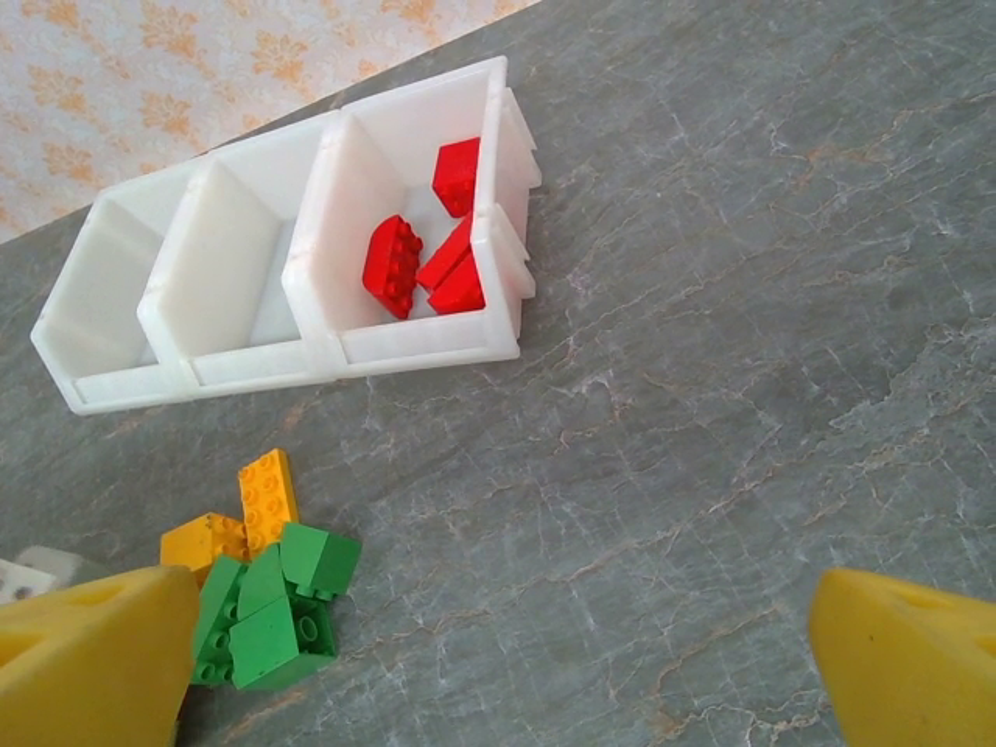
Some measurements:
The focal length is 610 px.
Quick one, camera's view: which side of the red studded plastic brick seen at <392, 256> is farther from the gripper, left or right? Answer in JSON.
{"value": "left"}
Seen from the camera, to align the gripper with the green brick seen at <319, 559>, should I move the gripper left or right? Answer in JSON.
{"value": "left"}
